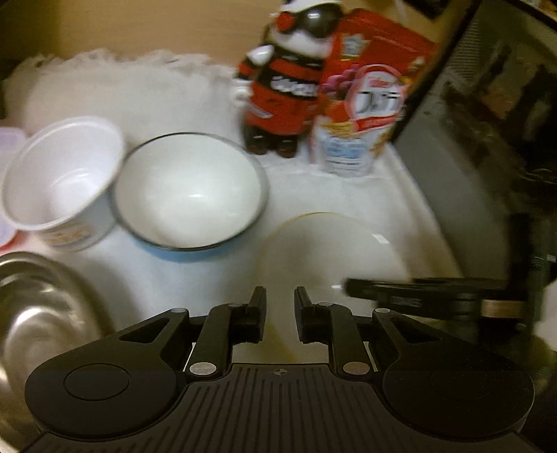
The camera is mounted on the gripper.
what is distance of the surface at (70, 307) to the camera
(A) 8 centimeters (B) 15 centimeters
B
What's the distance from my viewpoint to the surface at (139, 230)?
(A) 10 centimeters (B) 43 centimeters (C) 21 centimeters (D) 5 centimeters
C
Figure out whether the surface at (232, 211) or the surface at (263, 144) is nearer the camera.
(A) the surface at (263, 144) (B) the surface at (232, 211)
B
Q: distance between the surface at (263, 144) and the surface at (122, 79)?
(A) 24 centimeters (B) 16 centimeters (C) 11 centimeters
A
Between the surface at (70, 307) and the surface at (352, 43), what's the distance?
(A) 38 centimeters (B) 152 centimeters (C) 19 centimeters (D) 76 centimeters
A
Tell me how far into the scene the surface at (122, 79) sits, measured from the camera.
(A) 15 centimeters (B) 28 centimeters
B
